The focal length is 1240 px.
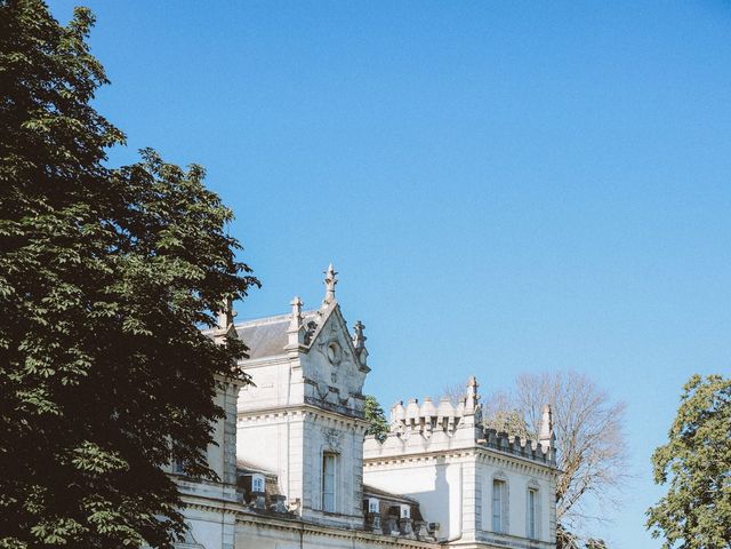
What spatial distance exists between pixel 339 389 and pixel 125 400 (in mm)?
22795

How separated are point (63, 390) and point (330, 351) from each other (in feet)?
79.0

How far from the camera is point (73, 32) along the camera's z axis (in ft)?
93.6

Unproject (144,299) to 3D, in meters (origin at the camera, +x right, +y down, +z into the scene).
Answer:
(-4.82, 0.54, 27.09)

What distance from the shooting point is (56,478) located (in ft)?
83.1

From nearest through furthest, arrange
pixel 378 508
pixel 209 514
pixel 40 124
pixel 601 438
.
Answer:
1. pixel 40 124
2. pixel 209 514
3. pixel 378 508
4. pixel 601 438

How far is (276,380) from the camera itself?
47562 millimetres

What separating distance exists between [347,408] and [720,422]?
16773 mm

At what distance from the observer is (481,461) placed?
56.0 m

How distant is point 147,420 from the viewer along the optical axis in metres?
27.8

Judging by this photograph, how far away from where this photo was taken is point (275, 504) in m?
44.7

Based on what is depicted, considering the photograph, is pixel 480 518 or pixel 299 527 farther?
pixel 480 518

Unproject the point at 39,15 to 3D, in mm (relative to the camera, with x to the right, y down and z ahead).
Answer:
(-7186, -5701, 27391)

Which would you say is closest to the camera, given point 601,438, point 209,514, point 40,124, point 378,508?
point 40,124

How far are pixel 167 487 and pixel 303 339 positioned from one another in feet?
63.5

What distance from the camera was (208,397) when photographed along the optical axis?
29922mm

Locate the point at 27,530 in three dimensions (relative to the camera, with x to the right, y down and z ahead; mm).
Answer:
(-6708, 5074, 24703)

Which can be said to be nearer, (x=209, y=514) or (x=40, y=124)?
(x=40, y=124)

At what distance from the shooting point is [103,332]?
86.3 feet

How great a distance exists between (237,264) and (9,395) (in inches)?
324

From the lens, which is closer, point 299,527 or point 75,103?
point 75,103

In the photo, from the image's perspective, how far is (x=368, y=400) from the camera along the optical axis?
260 ft

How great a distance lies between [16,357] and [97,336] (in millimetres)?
1785
